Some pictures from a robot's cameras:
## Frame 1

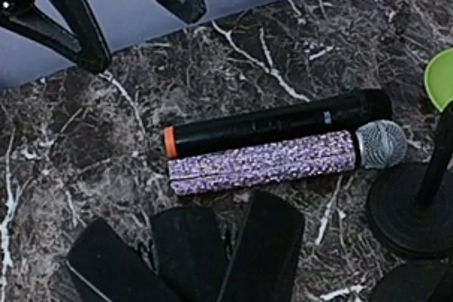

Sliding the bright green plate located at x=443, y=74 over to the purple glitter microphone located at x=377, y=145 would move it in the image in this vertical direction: down.
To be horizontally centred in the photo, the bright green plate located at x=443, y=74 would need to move left.
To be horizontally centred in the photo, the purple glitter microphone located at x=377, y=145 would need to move left.
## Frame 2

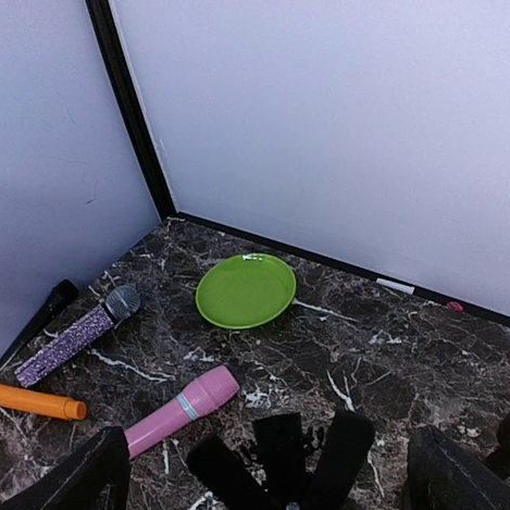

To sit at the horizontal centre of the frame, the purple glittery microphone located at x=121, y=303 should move right.
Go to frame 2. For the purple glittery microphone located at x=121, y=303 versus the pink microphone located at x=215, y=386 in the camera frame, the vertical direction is up.
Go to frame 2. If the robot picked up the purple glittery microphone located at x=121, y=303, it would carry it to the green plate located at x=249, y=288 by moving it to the right in the frame.
